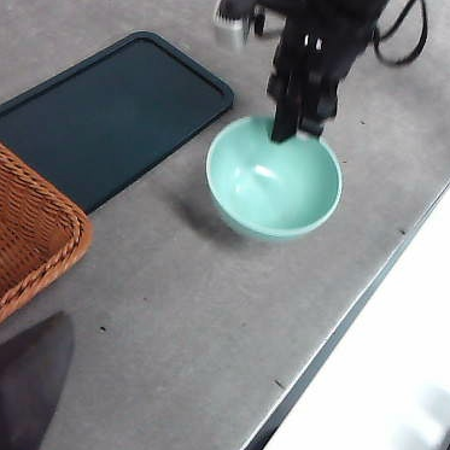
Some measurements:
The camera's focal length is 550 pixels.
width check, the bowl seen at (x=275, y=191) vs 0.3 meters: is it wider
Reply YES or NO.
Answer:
NO
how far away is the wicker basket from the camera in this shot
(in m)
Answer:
0.491 meters
